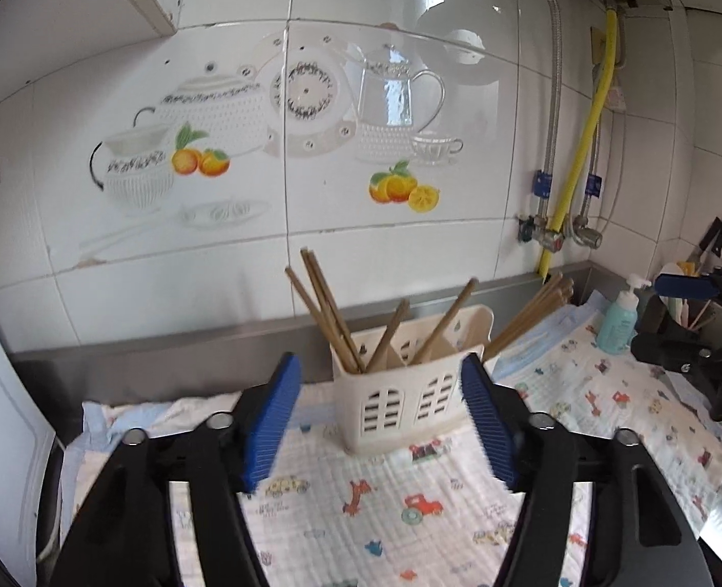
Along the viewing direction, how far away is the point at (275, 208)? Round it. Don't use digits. Thirty-three centimetres
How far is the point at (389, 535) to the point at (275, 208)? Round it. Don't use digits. Thirty-seven centimetres
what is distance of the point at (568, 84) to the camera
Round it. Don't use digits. Thirty-seven centimetres
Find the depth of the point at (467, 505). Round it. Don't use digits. Twenty-seven centimetres
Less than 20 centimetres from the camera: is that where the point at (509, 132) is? No
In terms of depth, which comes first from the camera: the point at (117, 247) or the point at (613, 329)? The point at (117, 247)
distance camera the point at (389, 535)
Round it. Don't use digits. Twenty-five centimetres
